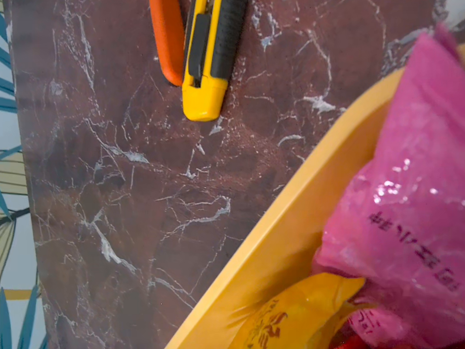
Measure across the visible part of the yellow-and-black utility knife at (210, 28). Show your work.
Real size ≈ 3.4 cm
Opposite edges: (186, 24), (240, 34)
Apparent size = √((240 - 186)² + (34 - 24)²) = 55 px
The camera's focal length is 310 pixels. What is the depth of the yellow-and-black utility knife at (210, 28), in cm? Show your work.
Depth = focal length · real size / apparent size = 310 · 3.4 / 55 = 19.2 cm
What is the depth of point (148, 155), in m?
0.266
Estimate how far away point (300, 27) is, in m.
0.168
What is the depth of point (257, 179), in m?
0.200
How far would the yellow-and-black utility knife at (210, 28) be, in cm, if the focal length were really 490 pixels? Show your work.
Depth = focal length · real size / apparent size = 490 · 3.4 / 55 = 30.3 cm
